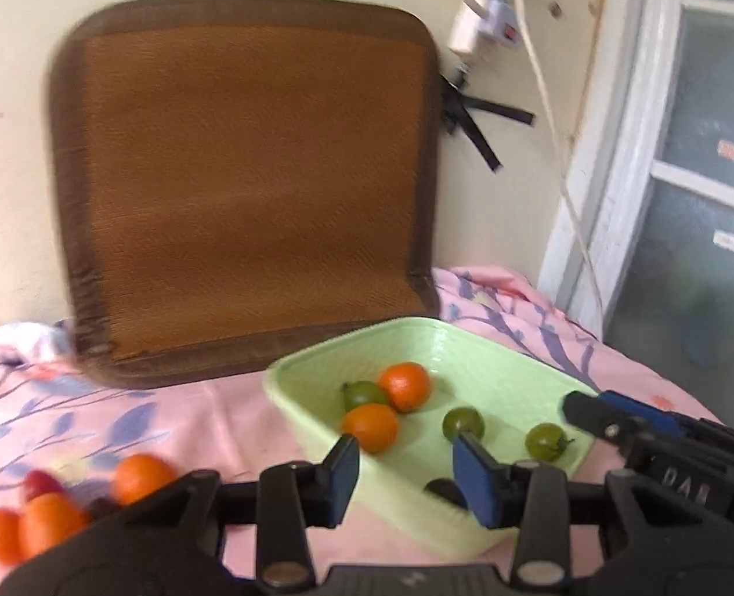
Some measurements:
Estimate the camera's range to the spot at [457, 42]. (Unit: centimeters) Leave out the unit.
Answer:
40
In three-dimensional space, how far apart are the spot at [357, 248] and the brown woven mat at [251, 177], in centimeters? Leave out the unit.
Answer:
13
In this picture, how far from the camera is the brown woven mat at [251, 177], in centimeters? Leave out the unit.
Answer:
37
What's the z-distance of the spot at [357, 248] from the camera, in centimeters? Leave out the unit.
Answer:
44
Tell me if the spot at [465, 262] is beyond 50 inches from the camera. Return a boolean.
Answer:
false
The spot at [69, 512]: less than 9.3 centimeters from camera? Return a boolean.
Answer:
false
